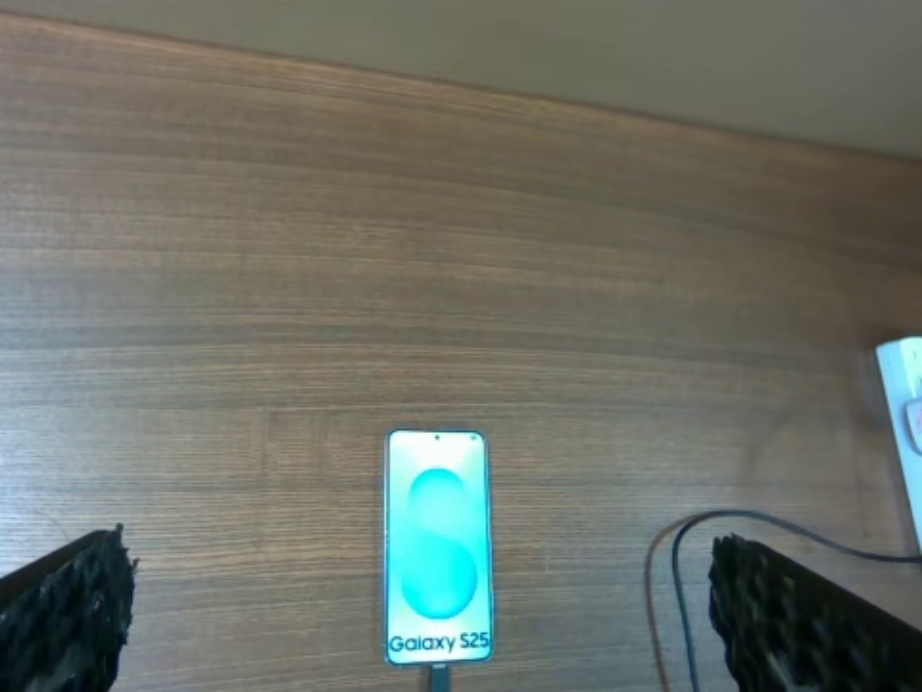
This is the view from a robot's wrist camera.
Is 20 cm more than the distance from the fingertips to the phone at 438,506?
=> Nope.
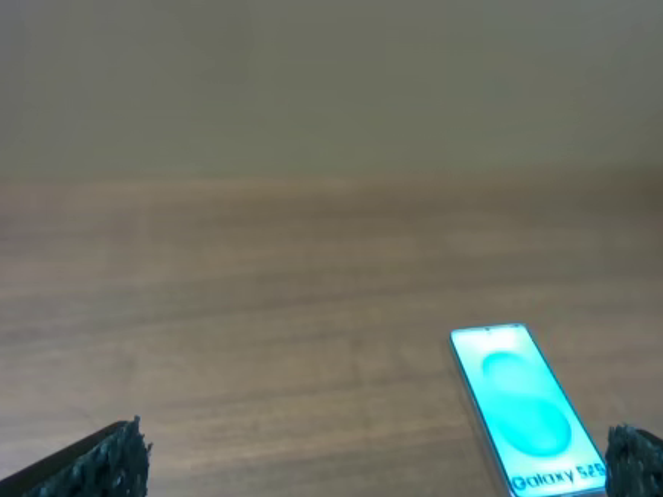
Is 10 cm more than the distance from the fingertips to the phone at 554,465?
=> Nope.
